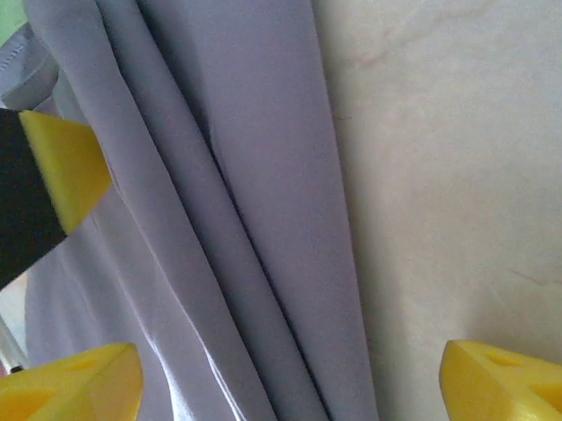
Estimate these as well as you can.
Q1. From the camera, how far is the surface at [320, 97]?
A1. I'd estimate 4 inches.

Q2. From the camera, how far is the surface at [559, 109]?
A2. Maybe 3 inches.

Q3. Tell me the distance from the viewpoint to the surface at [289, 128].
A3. The camera is 4 inches from the surface at [289, 128].

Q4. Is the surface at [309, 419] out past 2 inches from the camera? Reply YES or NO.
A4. YES

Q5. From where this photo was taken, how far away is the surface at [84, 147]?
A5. It's roughly 5 inches from the lens.

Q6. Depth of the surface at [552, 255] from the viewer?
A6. The surface at [552, 255] sits about 3 inches away.

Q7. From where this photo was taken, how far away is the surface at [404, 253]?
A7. Estimated at 4 inches.

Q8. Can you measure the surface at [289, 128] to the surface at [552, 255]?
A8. ~3 inches

